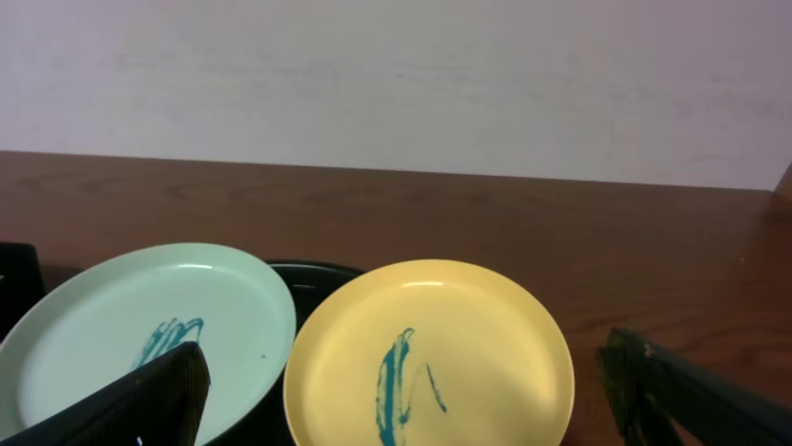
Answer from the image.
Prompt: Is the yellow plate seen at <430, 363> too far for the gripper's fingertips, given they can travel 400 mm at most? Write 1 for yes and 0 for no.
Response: 0

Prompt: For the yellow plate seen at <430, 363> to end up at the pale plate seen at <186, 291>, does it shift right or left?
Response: Left.

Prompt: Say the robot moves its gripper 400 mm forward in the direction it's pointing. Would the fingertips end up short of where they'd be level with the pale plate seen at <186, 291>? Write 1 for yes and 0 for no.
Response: 0

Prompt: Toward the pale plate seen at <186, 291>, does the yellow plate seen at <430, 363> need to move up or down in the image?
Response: Up.

